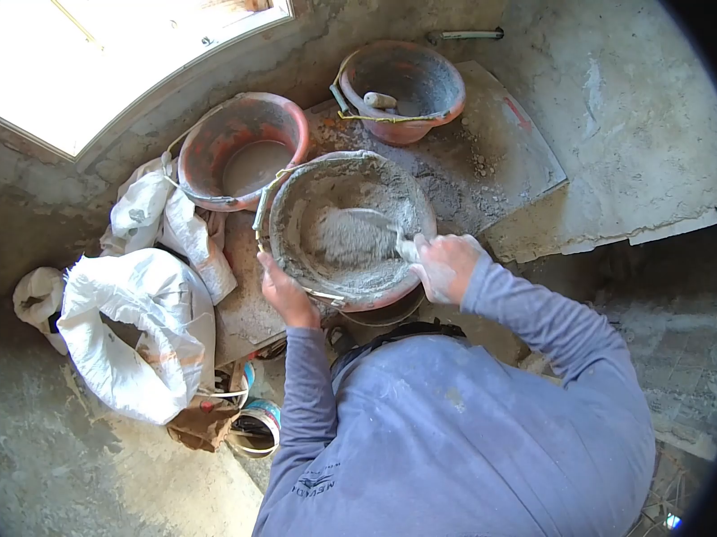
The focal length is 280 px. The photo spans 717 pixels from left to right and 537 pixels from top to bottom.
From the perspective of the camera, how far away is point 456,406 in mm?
283

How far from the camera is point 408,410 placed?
315 mm

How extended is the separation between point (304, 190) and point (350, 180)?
0.101 meters

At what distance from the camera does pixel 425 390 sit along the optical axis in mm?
339

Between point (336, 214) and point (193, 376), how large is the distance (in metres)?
0.415

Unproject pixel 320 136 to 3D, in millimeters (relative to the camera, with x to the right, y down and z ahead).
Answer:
(-97, -359, 683)

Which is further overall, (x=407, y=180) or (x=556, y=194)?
(x=556, y=194)

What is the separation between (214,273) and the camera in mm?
568

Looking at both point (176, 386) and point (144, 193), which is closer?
point (176, 386)

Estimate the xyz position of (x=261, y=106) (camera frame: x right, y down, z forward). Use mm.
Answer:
(-209, -370, 520)

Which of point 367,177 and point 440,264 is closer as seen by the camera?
point 440,264

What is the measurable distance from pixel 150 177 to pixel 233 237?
270 millimetres

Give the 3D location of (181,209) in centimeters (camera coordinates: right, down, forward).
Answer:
(-38.7, -13.5, 50.9)

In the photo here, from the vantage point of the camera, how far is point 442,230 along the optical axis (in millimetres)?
672

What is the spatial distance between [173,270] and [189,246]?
0.421 feet

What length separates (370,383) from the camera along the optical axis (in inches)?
16.88

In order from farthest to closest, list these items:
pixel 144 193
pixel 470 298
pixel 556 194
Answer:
pixel 556 194
pixel 144 193
pixel 470 298

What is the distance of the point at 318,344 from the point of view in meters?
0.441

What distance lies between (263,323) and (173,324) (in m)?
0.254

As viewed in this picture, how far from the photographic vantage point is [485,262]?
33.7 cm

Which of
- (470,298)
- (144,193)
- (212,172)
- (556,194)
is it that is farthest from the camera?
(556,194)

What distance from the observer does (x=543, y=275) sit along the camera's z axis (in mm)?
1555

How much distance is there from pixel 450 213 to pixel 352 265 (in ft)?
1.006
